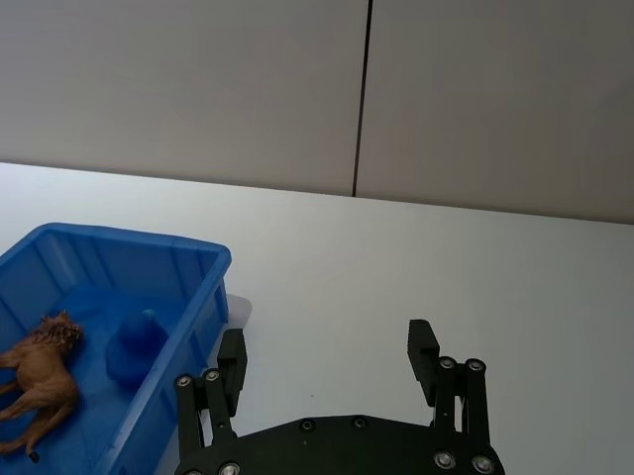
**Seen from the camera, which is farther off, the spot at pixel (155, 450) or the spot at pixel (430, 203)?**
The spot at pixel (430, 203)

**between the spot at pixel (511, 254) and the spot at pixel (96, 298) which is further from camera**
The spot at pixel (511, 254)

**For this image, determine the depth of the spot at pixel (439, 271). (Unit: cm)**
40.8cm

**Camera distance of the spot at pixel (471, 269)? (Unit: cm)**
41.1cm

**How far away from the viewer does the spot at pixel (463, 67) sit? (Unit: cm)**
40.7cm

